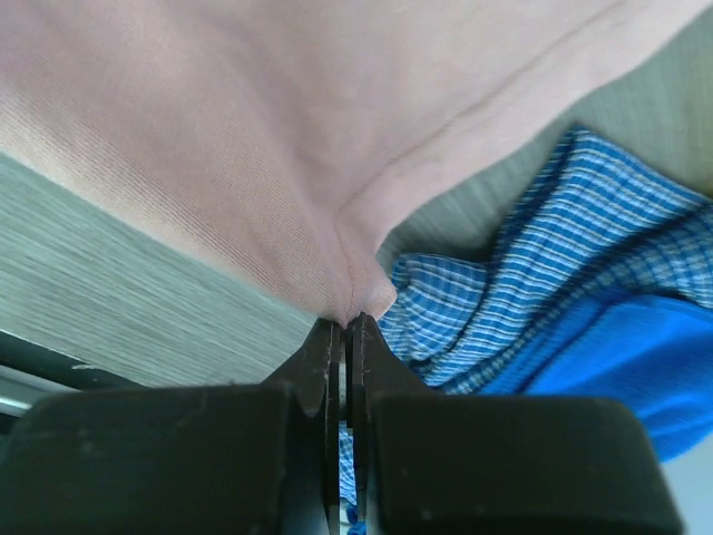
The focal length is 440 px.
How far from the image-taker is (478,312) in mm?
188

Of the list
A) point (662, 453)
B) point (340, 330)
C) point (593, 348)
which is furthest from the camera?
point (662, 453)

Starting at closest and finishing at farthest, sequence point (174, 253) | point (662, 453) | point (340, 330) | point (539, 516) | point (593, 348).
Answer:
point (539, 516) → point (340, 330) → point (174, 253) → point (593, 348) → point (662, 453)

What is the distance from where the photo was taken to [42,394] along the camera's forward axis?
20.6 centimetres

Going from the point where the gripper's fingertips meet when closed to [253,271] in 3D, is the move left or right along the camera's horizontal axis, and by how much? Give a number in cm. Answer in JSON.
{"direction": "left", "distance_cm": 3.1}

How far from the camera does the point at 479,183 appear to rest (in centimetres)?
17.5

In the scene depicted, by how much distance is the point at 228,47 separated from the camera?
0.12 meters

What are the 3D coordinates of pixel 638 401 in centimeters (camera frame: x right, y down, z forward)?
(13.7, 6.6, 21.1)

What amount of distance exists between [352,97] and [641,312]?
6.06 inches

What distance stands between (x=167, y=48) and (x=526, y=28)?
0.352ft

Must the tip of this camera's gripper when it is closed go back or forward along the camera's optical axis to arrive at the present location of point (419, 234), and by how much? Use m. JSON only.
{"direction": "forward", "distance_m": 0.037}

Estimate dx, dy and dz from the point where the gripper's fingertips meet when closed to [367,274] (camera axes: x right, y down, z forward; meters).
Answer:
(0.006, -0.015, 0.003)

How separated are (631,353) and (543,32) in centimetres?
15.4

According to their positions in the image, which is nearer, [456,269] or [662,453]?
[456,269]

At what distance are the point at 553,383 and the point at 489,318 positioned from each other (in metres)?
0.05

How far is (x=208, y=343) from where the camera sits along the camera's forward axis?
0.20 m

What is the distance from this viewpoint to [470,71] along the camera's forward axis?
0.14 m

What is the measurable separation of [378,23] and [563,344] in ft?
0.52

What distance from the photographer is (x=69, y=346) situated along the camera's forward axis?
18.5 centimetres

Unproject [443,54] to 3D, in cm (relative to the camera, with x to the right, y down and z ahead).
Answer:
(2.7, -6.7, 13.5)

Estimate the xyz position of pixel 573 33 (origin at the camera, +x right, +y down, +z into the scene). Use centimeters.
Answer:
(6.9, -7.5, 13.9)

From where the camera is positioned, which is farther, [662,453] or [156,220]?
[662,453]

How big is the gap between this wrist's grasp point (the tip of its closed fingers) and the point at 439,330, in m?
0.05

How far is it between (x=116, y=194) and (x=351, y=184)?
3.02 inches

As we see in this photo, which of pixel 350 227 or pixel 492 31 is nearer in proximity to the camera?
pixel 492 31

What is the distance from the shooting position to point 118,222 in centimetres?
15.1

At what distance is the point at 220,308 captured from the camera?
19.0 cm
